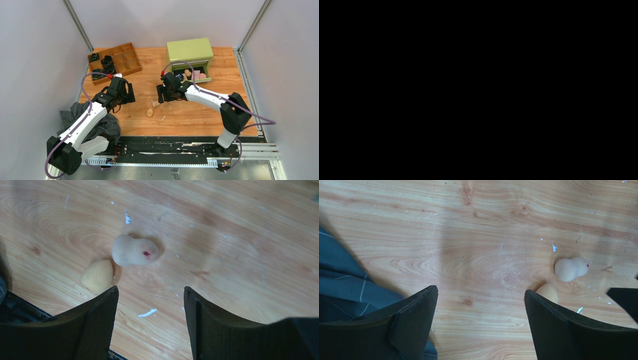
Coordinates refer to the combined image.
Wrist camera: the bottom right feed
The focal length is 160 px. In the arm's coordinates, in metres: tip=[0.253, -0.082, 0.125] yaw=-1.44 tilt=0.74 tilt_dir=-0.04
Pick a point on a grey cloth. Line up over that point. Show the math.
Grey cloth: pixel (341, 287)
Where the gripper would land: (470, 272)
Error right in the image ~ -0.170 m
Error up in the image ~ -0.013 m
Image right, in the arm's axes = (cos(yaw), sin(yaw)) = (cos(-1.44), sin(-1.44)) = (0.130, -0.991)
Image up, in the arm's axes = (-sin(yaw), cos(yaw)) = (0.991, 0.130)
Move = error right * image right + error up * image up = -0.170 * (0.130, -0.991) + (-0.013) * (0.991, 0.130) = (-0.035, 0.167) m
Target = tip + move = (0.253, -0.082) + (-0.035, 0.167) = (0.218, 0.085) m
Length of the move = sqrt((-0.035)**2 + 0.167**2) = 0.171 m
Lined up already (within 0.02 m)? 0.171 >= 0.02, so no
